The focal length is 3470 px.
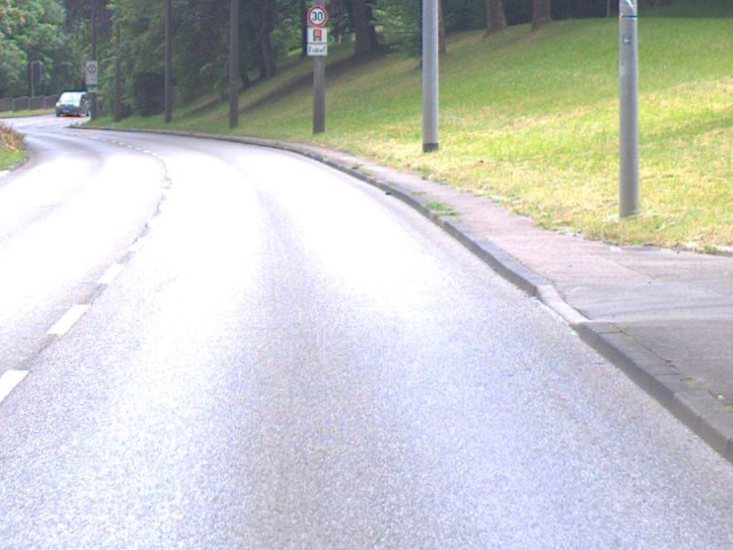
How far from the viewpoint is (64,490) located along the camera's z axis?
13.7 m

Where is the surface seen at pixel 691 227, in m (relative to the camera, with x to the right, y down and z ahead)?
(3.17, -0.46, 33.88)

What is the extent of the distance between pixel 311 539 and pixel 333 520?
1.94ft

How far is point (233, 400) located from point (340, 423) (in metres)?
1.37

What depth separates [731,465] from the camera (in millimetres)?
14395

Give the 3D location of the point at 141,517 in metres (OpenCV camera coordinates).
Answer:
(-0.83, 0.88, 12.84)

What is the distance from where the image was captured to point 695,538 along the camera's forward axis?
12.2 meters

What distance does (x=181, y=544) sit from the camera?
39.2 feet

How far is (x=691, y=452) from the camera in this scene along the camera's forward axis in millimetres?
14837

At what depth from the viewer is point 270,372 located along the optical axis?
19.3 meters

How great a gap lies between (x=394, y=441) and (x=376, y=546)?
3582 millimetres

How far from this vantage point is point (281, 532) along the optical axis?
12.3 metres

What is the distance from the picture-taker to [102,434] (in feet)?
52.5

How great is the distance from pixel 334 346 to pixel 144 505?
777 cm

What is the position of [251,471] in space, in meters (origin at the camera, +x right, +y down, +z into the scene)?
(-0.47, 0.80, 14.32)

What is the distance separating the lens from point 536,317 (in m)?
23.7
